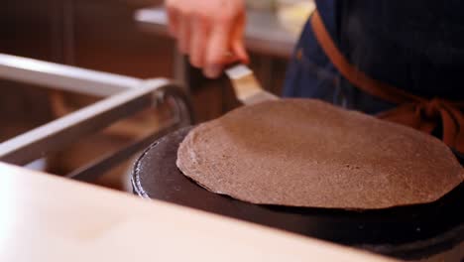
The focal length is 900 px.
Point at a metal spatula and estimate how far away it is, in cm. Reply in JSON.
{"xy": [247, 85], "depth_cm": 151.5}
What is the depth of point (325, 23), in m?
1.641
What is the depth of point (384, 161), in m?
1.248
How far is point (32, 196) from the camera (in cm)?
90.5
